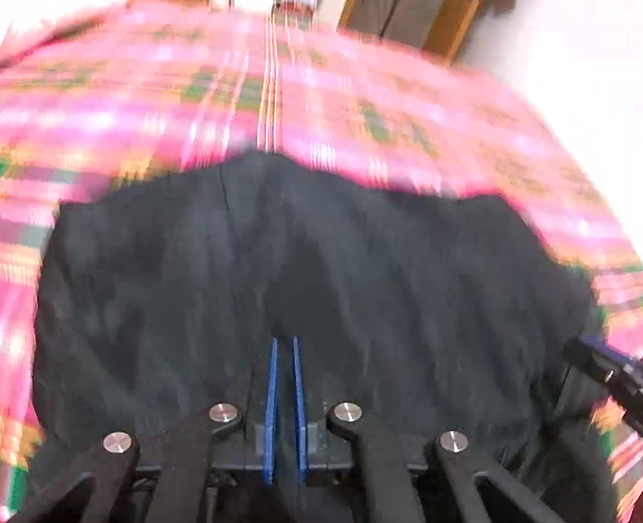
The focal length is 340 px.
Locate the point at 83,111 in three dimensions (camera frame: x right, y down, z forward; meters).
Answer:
(-0.288, -0.186, 0.317)

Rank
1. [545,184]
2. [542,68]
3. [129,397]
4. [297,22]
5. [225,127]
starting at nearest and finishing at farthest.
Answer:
[129,397]
[225,127]
[545,184]
[297,22]
[542,68]

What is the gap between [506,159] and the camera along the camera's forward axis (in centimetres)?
60.6

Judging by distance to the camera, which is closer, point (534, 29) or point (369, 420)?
point (369, 420)

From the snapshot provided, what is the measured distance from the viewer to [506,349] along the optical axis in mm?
185

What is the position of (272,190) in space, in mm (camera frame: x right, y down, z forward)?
(-26, -39, 184)

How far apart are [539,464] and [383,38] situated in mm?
3147

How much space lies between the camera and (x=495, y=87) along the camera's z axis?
92.9 cm

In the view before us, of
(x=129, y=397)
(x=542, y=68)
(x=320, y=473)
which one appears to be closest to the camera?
(x=320, y=473)

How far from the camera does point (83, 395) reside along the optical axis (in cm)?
12.1

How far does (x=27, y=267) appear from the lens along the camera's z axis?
0.194 m

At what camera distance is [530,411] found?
166 millimetres

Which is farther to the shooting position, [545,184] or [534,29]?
[534,29]

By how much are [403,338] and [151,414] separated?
0.127 m

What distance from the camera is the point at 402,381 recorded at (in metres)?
0.159

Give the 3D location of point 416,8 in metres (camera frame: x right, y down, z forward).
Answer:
(0.887, -2.130, 2.262)

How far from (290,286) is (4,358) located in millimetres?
206

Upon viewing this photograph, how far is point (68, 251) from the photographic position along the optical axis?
0.478 ft

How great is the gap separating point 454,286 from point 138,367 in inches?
7.03

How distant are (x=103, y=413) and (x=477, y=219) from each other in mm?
264

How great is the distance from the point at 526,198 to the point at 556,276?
0.375 meters

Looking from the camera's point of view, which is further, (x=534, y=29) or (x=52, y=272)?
(x=534, y=29)

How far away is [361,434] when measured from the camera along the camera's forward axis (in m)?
0.069
